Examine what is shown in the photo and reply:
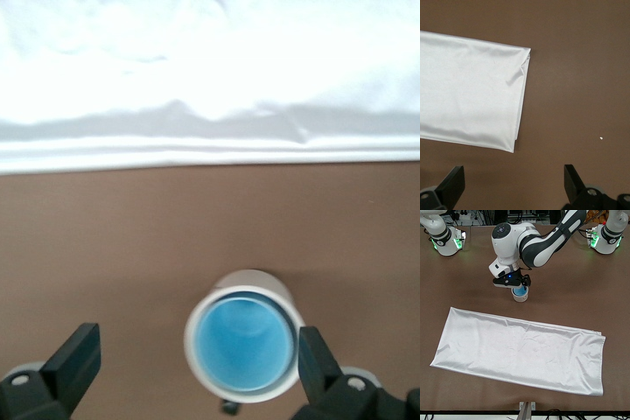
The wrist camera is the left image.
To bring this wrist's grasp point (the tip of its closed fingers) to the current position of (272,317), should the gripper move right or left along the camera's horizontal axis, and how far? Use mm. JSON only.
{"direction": "right", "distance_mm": 58}

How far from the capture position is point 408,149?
308 millimetres

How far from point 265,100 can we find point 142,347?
0.287m

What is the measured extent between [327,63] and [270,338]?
10.13 inches

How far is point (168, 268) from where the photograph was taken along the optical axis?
14.12 inches

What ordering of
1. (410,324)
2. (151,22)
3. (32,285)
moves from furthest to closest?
(32,285)
(151,22)
(410,324)

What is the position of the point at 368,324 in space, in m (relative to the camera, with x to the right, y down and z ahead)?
(0.157, 0.114, 0.326)

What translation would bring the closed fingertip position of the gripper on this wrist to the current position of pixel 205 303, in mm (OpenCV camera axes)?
(2, 9, 100)

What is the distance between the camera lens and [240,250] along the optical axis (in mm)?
345

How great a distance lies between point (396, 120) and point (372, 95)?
1.27 inches

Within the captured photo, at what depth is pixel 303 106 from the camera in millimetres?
324

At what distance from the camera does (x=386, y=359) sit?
0.325m

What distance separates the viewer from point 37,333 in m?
0.388

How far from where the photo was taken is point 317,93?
1.055ft

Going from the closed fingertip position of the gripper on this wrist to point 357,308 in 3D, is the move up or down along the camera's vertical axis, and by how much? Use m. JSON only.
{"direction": "down", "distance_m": 0.033}

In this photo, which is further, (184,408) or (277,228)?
(184,408)

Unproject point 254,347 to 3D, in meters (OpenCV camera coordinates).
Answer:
(0.037, 0.116, 0.283)

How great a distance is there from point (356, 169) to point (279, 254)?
112mm

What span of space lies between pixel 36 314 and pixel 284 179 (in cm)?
31.4

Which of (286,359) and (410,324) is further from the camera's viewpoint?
(410,324)

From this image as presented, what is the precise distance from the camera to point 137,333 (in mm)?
367

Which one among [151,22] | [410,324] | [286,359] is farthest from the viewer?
[151,22]

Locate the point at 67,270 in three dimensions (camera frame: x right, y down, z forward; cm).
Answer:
(-15.7, 6.6, 37.8)

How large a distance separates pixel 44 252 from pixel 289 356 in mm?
283

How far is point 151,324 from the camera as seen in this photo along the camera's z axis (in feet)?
1.195

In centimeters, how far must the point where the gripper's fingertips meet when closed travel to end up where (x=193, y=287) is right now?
19.2

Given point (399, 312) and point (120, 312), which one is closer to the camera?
point (399, 312)
